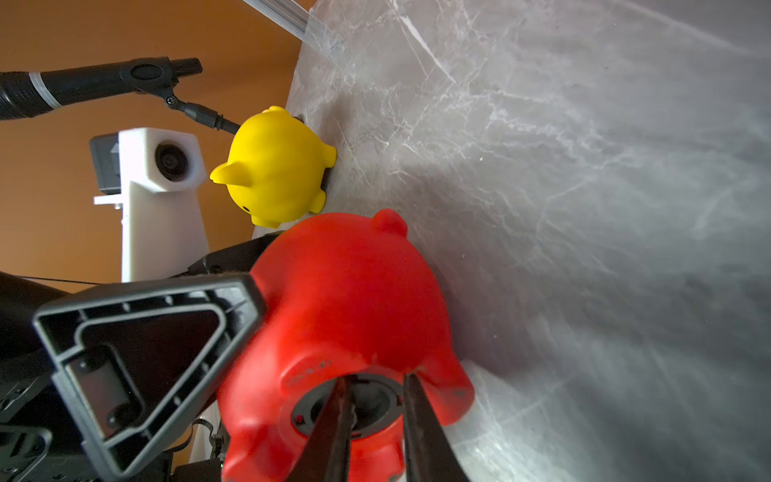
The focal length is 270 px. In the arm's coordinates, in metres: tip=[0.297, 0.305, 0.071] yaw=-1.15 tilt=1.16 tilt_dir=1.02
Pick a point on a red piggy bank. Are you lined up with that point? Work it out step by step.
Red piggy bank: pixel (357, 317)
Spot straight below the gripper: (378, 389)
Offset right in the image ~ 0.008 m (as if seen from straight overhead; perspective puts the point's pixel left of the landing spot)
Offset up in the image ~ 0.021 m
Image right, in the arm's axes = (cos(yaw), sin(yaw)) = (cos(-1.15), sin(-1.15)) = (0.408, -0.913)
Image up, in the arm's axes = (-sin(yaw), cos(yaw)) = (0.913, 0.408)
Move = offset right * image right + offset up * image up = 0.008 * (0.408, -0.913) + 0.021 * (0.913, 0.408) = (0.022, 0.001) m
Target = tip + move = (0.297, 0.305) + (0.022, 0.001) = (0.319, 0.306) m
Distance to move = sqrt(0.022**2 + 0.001**2) = 0.022 m
Lined up (within 0.02 m)? 0.022 >= 0.02, so no
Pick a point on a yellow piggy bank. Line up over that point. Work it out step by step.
Yellow piggy bank: pixel (271, 173)
Spot straight below the gripper: (378, 389)
Offset right in the image ~ -0.155 m
Offset up in the image ~ 0.163 m
Image right, in the arm's axes = (cos(yaw), sin(yaw)) = (cos(-1.15), sin(-1.15)) = (0.408, -0.913)
Image up, in the arm's axes = (-sin(yaw), cos(yaw)) = (0.913, 0.408)
Move = offset right * image right + offset up * image up = -0.155 * (0.408, -0.913) + 0.163 * (0.913, 0.408) = (0.086, 0.208) m
Target = tip + move = (0.297, 0.305) + (0.086, 0.208) = (0.383, 0.513) m
Distance to move = sqrt(0.086**2 + 0.208**2) = 0.225 m
Lined up to begin with (within 0.02 m)? 0.225 >= 0.02, so no
